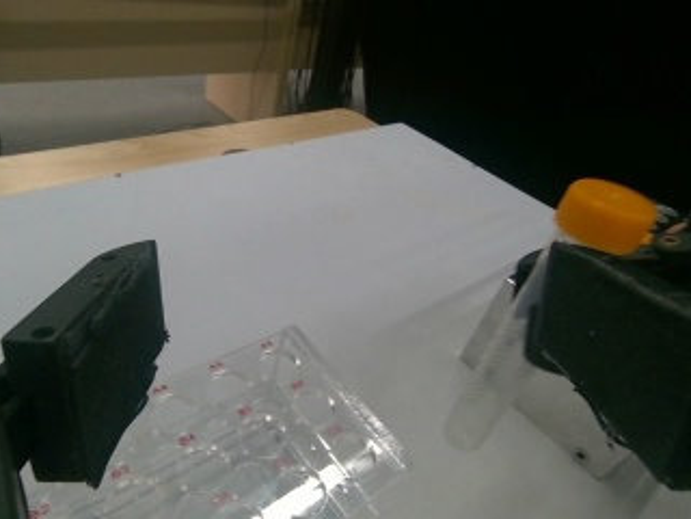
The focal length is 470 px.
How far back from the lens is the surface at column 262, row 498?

15.4 centimetres, roughly.

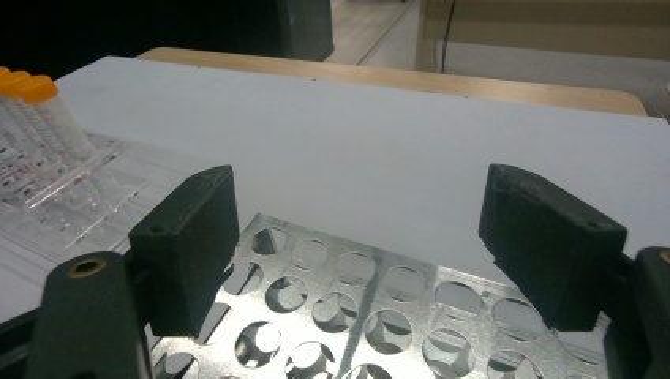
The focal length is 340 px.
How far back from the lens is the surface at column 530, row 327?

20.5 centimetres, roughly.

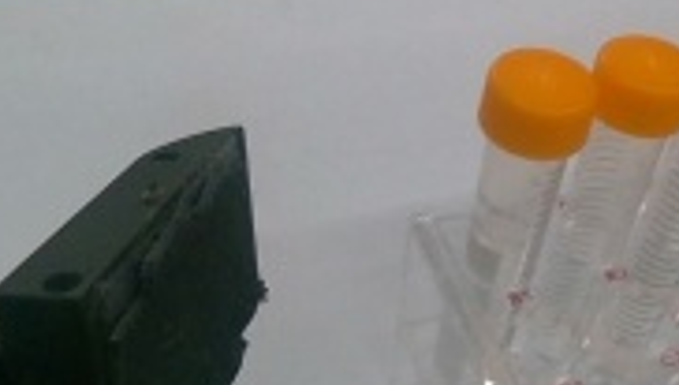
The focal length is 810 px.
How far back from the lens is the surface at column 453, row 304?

17.0 centimetres, roughly.

